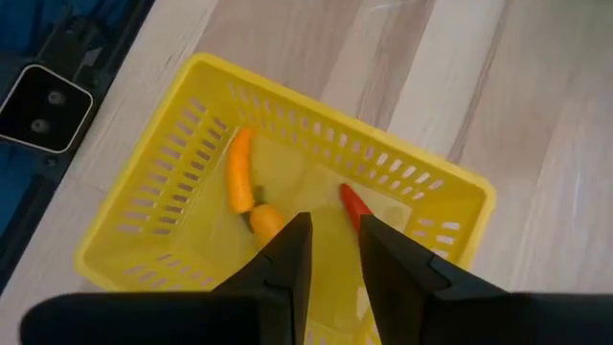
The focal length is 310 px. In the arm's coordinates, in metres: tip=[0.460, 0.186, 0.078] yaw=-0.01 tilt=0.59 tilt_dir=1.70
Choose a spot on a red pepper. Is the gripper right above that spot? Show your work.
Red pepper: pixel (356, 207)
Spot straight below the gripper: (337, 234)
Gap right in the image ≈ 0.011 m
Gap up in the image ≈ 0.014 m
Image right, in the arm's axes = (cos(yaw), sin(yaw)) = (cos(-0.01), sin(-0.01)) = (1.000, -0.010)
Image up, in the arm's axes = (-sin(yaw), cos(yaw)) = (0.010, 1.000)
Move = gap right * image right + gap up * image up = 0.011 * (1.000, -0.010) + 0.014 * (0.010, 1.000) = (0.011, 0.014) m
New position = tip + move = (0.460, 0.186) + (0.011, 0.014) = (0.471, 0.200) m
Distance to move = sqrt(0.011^2 + 0.014^2) = 0.018 m
Lined up (within 0.02 m)? 0.018 < 0.02, so yes
